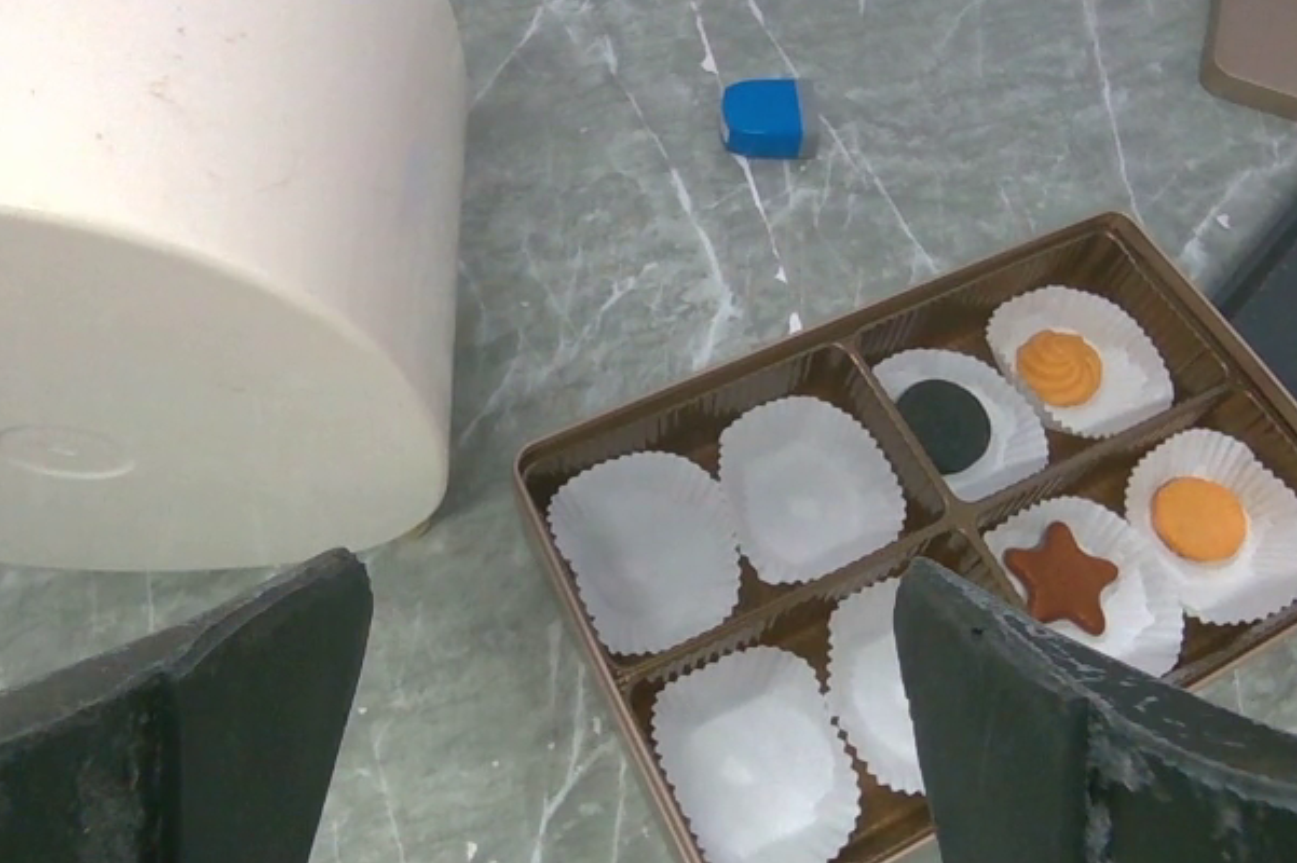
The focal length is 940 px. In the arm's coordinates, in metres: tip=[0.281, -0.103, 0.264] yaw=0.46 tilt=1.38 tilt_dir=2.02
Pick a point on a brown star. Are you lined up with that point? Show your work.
Brown star: pixel (1067, 577)
Where the gripper would land if lowered straight down: (605, 803)
Error right in the picture ~ 0.197 m
Error up in the picture ~ 0.096 m
Picture right, in the arm's axes = (cos(yaw), sin(yaw)) = (cos(0.46), sin(0.46)) = (0.896, 0.444)
Picture up, in the arm's axes = (-sin(yaw), cos(yaw)) = (-0.444, 0.896)
Move = error right * picture right + error up * picture up = 0.197 * (0.896, 0.444) + 0.096 * (-0.444, 0.896) = (0.134, 0.173) m
New position = tip + move = (0.281, -0.103) + (0.134, 0.173) = (0.415, 0.070) m
Length of the move = sqrt(0.134**2 + 0.173**2) = 0.219 m
Lined up (within 0.02 m)? 0.219 >= 0.02, so no
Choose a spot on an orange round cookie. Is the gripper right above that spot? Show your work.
Orange round cookie: pixel (1198, 516)
Where the gripper would land if lowered straight down: (605, 803)
Error right in the picture ~ 0.267 m
Error up in the picture ~ 0.128 m
Picture right, in the arm's axes = (cos(yaw), sin(yaw)) = (cos(0.46), sin(0.46)) = (0.896, 0.444)
Picture up, in the arm's axes = (-sin(yaw), cos(yaw)) = (-0.444, 0.896)
Move = error right * picture right + error up * picture up = 0.267 * (0.896, 0.444) + 0.128 * (-0.444, 0.896) = (0.182, 0.233) m
New position = tip + move = (0.281, -0.103) + (0.182, 0.233) = (0.463, 0.130) m
Length of the move = sqrt(0.182**2 + 0.233**2) = 0.296 m
Lined up (within 0.02 m)? 0.296 >= 0.02, so no
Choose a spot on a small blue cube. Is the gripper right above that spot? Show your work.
Small blue cube: pixel (767, 106)
Where the gripper would land if lowered straight down: (605, 803)
Error right in the picture ~ 0.071 m
Error up in the picture ~ 0.358 m
Picture right, in the arm's axes = (cos(yaw), sin(yaw)) = (cos(0.46), sin(0.46)) = (0.896, 0.444)
Picture up, in the arm's axes = (-sin(yaw), cos(yaw)) = (-0.444, 0.896)
Move = error right * picture right + error up * picture up = 0.071 * (0.896, 0.444) + 0.358 * (-0.444, 0.896) = (-0.095, 0.352) m
New position = tip + move = (0.281, -0.103) + (-0.095, 0.352) = (0.186, 0.249) m
Length of the move = sqrt((-0.095)**2 + 0.352**2) = 0.365 m
Lined up (within 0.02 m)? 0.365 >= 0.02, so no
